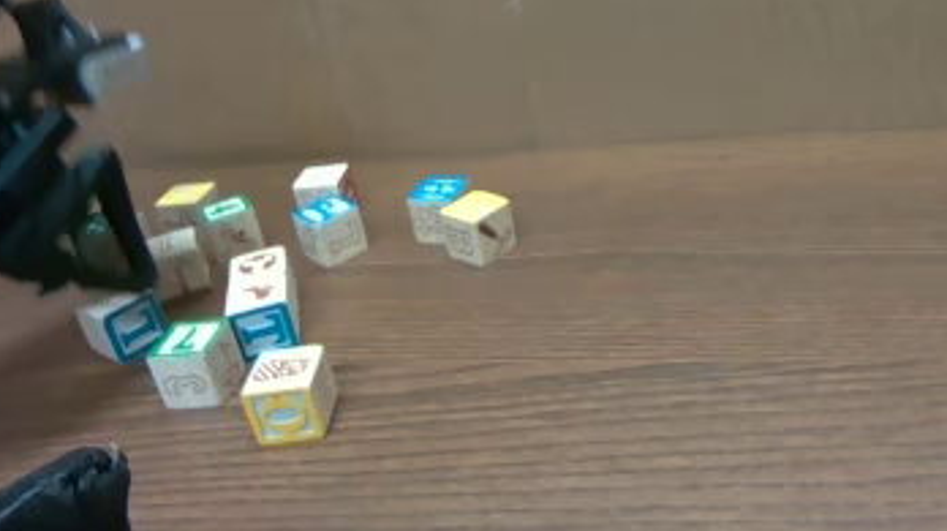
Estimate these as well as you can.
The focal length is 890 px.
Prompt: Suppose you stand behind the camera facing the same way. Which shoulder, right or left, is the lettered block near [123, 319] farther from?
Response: Right.

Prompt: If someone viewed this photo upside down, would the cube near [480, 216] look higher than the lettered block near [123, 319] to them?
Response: No.

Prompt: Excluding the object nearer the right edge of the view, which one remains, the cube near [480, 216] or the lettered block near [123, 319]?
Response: The lettered block.

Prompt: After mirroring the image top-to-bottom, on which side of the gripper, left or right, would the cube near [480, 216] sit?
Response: Left.

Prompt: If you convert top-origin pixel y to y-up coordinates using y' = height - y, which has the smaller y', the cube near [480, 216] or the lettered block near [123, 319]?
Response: The lettered block.

